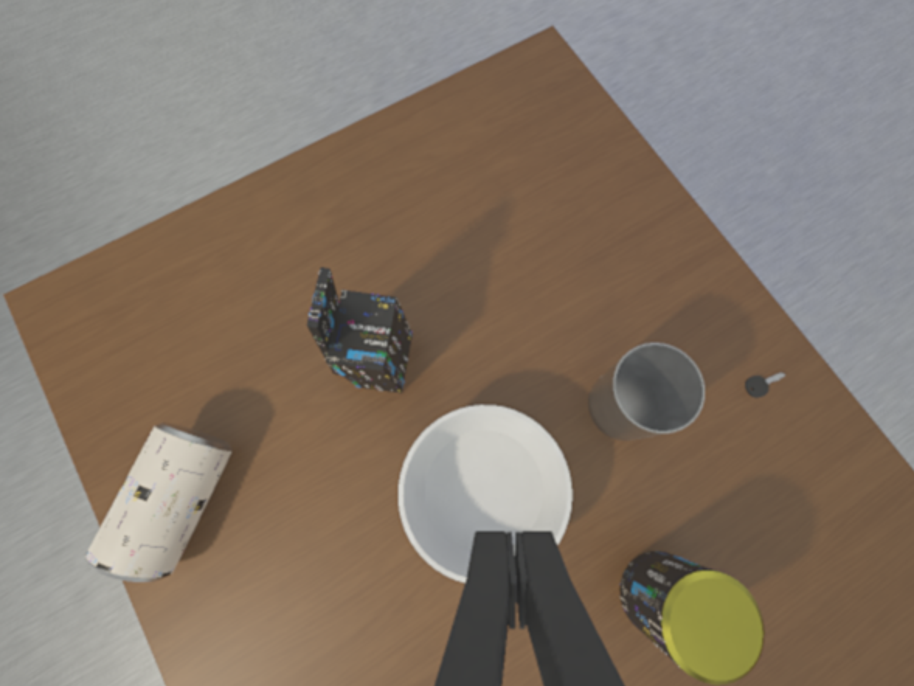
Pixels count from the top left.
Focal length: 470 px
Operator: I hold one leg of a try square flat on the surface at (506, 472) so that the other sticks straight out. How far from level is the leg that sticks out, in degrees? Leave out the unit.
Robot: 90
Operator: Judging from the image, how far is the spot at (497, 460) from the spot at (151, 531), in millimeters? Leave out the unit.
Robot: 299
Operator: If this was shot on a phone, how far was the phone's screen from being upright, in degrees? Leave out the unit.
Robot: 73
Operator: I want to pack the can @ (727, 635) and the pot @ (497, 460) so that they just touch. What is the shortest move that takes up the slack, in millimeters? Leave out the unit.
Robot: 76
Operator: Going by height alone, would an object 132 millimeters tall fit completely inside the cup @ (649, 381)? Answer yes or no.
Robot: No.
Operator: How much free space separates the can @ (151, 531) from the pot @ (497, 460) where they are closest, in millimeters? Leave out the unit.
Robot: 165
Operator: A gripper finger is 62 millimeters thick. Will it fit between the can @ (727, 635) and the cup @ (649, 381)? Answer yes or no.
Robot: Yes.
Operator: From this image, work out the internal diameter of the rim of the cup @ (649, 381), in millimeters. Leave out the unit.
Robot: 73
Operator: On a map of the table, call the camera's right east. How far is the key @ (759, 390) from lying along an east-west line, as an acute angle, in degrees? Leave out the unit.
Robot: 30
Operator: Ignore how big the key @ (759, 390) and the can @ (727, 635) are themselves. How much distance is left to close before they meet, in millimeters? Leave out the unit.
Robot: 181
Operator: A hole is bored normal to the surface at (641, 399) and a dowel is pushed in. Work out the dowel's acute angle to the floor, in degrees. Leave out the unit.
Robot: 90
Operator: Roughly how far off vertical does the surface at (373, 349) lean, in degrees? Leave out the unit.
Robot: 90
